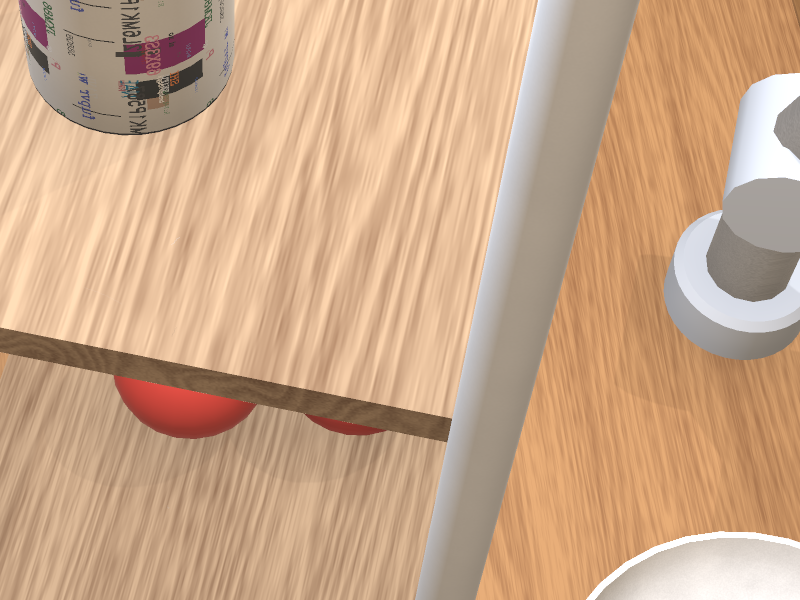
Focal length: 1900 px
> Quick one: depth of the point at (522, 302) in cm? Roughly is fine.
Around 48 cm
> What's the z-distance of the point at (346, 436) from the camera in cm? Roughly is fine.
Around 91 cm
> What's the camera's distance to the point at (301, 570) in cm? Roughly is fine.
Around 87 cm
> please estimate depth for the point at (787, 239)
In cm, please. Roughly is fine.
Around 88 cm
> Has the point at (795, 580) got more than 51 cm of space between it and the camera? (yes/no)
Yes
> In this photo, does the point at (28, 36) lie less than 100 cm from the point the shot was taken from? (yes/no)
Yes
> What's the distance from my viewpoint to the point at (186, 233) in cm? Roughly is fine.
Around 58 cm
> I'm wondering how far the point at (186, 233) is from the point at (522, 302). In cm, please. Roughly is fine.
Around 14 cm
